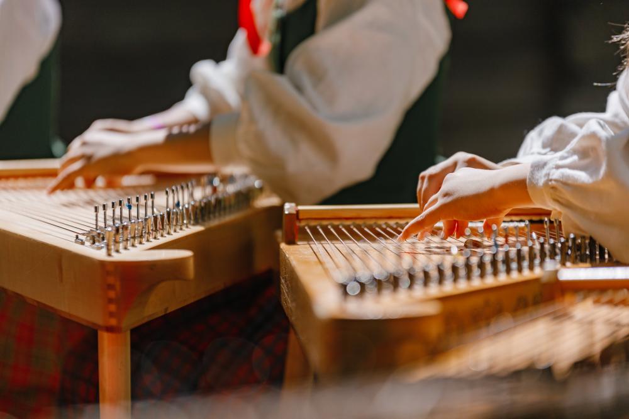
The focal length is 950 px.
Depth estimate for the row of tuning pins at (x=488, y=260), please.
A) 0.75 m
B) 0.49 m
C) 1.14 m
C) 1.14 m
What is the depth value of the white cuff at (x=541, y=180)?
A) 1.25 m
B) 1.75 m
A) 1.25 m
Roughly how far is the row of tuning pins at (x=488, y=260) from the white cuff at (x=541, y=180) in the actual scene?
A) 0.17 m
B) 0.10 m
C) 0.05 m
A) 0.17 m
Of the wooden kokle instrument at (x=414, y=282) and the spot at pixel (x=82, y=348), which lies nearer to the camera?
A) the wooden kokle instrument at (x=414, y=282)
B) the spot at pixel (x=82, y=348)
A) the wooden kokle instrument at (x=414, y=282)
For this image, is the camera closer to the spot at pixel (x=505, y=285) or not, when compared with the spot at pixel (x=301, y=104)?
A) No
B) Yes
B) Yes
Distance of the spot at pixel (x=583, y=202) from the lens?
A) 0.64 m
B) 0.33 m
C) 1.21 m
C) 1.21 m
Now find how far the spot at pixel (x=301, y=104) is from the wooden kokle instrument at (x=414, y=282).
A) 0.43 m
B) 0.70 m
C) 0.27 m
B) 0.70 m
